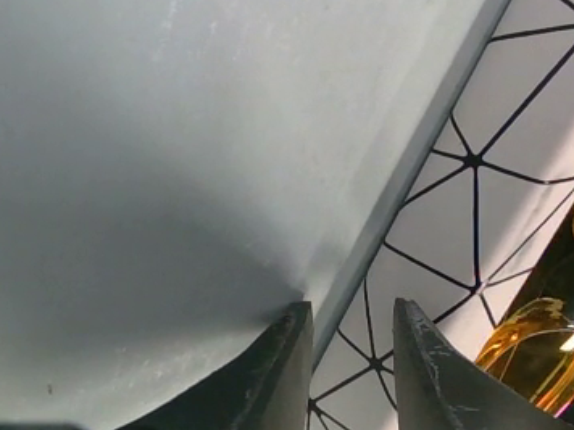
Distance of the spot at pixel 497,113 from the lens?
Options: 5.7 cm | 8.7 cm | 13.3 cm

13.3 cm

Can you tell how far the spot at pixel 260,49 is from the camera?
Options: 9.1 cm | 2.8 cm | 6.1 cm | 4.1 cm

9.1 cm

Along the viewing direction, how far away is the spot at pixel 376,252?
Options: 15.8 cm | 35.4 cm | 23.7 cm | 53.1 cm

15.8 cm

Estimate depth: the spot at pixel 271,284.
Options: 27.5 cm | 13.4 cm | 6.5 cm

13.4 cm

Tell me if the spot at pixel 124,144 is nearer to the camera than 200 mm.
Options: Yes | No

Yes

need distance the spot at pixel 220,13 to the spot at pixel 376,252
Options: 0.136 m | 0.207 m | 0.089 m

0.089 m

